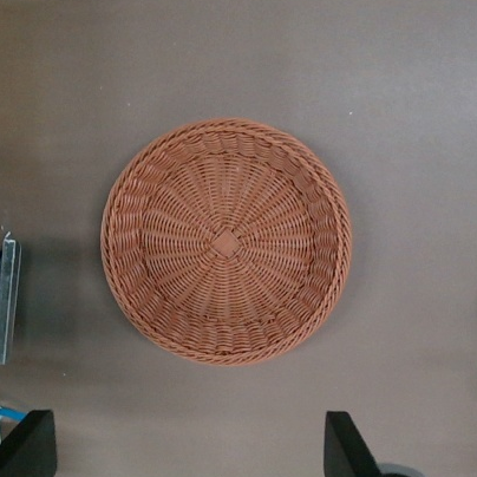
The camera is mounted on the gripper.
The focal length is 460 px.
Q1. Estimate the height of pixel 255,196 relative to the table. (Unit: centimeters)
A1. 1.8

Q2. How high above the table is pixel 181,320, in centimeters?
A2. 2.5

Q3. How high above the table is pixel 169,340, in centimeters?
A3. 5.4

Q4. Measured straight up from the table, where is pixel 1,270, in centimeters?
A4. 8.4

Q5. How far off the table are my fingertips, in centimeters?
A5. 43.5

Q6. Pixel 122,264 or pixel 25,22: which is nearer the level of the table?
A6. pixel 25,22

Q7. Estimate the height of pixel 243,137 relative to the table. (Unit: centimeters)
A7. 4.7

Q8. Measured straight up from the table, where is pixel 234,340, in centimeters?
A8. 3.5

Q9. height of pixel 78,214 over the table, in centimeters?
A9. 0.0

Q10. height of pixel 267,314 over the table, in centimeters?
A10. 1.9

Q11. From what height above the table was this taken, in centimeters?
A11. 58.0

